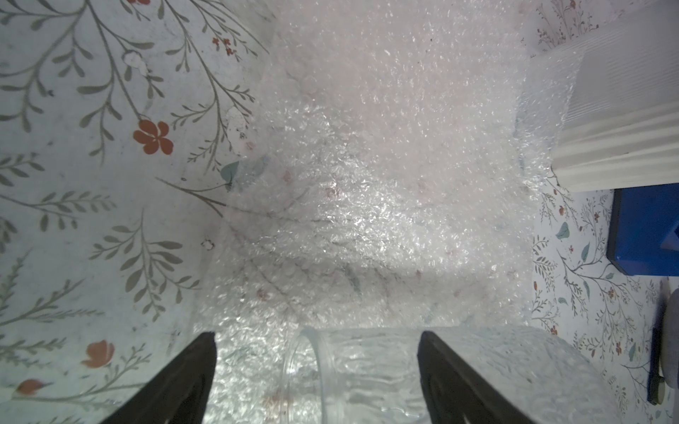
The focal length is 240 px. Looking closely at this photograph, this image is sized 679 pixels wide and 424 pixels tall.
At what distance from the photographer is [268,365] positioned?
0.14 meters

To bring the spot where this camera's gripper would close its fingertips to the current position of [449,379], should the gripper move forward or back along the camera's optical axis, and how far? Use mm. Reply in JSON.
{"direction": "back", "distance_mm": 21}

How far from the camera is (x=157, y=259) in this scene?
124 millimetres

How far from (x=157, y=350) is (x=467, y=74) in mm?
301

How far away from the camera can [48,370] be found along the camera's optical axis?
0.347ft

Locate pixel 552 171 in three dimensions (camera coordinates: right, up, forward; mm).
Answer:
(257, 41, 268)

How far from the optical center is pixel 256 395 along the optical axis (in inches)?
5.36

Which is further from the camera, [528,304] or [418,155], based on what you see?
[528,304]

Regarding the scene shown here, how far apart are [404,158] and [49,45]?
20.8cm

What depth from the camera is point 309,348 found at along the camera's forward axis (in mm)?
150

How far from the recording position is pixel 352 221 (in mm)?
168

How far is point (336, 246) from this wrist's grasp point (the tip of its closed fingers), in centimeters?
7.2

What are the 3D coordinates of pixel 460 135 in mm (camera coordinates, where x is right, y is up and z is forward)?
(120, 62, 211)

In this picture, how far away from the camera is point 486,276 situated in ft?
0.70

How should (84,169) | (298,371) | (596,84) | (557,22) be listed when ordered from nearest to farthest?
(84,169), (298,371), (596,84), (557,22)

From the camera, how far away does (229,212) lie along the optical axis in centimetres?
13.9

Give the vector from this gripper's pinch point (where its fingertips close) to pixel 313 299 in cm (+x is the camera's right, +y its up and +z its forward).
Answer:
(-0.8, -0.4, 5.8)

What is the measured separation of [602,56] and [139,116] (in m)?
0.38

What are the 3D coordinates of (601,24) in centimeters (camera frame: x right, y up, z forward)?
(39.2, 24.7, 33.7)

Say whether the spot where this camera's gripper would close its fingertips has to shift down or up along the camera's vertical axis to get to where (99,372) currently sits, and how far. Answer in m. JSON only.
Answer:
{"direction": "down", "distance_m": 0.022}

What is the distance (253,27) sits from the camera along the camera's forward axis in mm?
151

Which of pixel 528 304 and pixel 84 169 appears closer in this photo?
pixel 84 169

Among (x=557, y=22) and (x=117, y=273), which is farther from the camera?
(x=557, y=22)

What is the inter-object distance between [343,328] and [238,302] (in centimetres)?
7.0

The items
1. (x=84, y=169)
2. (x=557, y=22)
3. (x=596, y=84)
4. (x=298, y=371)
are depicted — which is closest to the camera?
(x=84, y=169)

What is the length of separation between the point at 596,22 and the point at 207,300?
0.57 meters

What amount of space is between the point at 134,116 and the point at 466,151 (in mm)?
243
